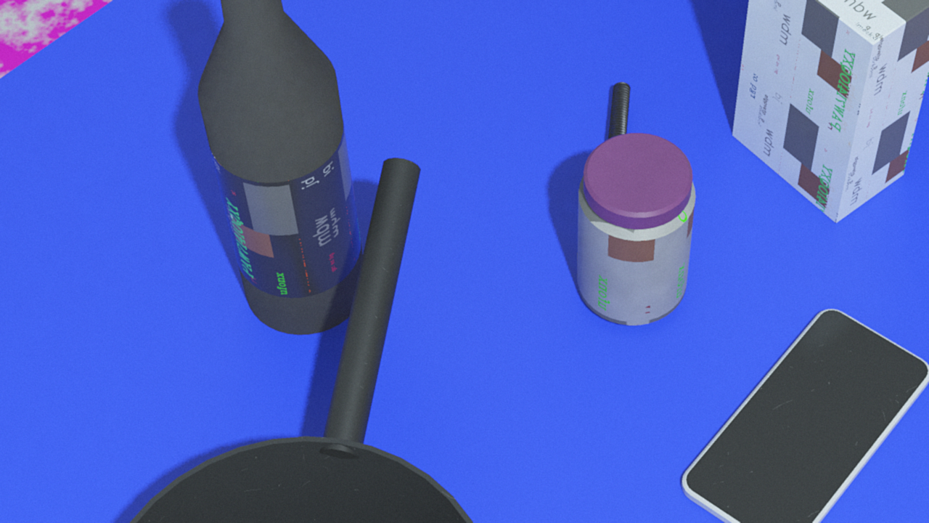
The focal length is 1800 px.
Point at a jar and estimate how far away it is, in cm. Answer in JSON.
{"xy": [634, 228], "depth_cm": 101.9}
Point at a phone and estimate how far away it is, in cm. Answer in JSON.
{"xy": [808, 426], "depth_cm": 104.5}
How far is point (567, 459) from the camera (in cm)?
104.8
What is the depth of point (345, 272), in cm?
107.9
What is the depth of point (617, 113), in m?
1.178
